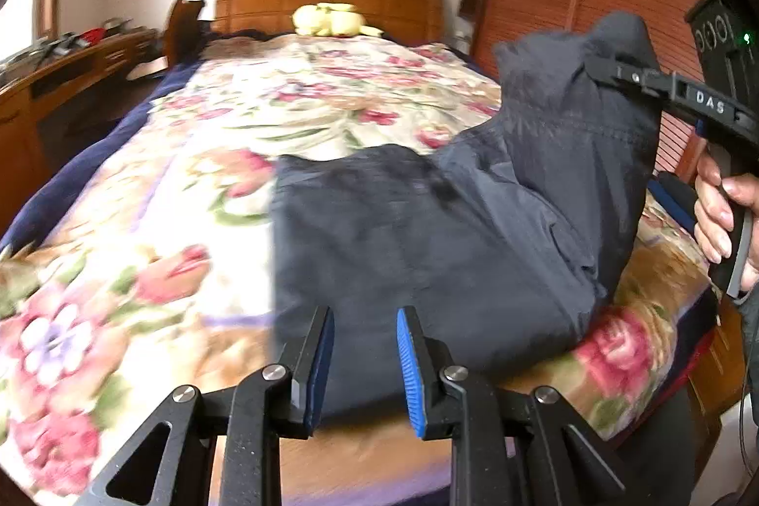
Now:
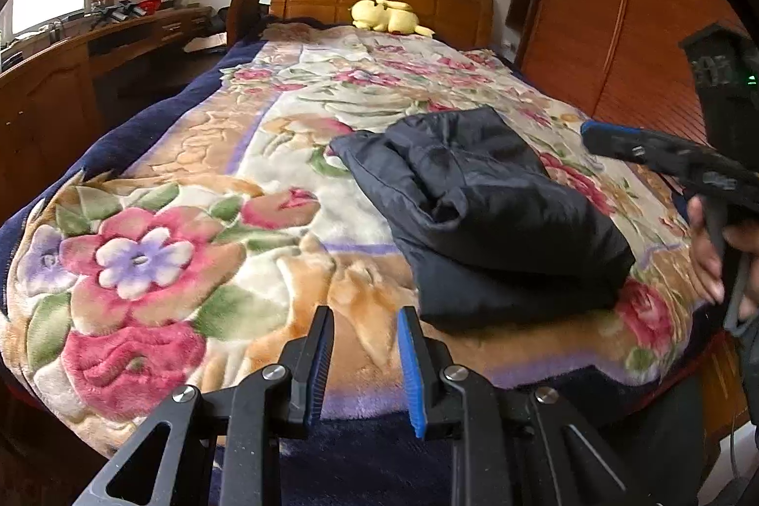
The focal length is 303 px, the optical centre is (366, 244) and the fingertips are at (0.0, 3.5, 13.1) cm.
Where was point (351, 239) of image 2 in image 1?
[237, 309]
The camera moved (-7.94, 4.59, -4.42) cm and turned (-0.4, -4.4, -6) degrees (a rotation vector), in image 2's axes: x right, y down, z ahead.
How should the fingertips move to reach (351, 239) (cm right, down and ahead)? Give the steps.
In image 1: (237, 309)
Lens distortion: too large to triangulate
Depth by eye ≈ 28.2 cm
Right of the camera = (x - centre x) * depth / focal length = (351 - 366) * 28.2 / 303 = -1.4 cm
Down from the camera = (y - centre y) * depth / focal length = (239 - 244) * 28.2 / 303 = -0.5 cm
Offset = (right, down, depth) - fingertips = (-1.4, -0.5, 28.2) - (0.0, 3.5, 13.1) = (-1.4, -4.0, 15.1) cm
Between the fingers? no
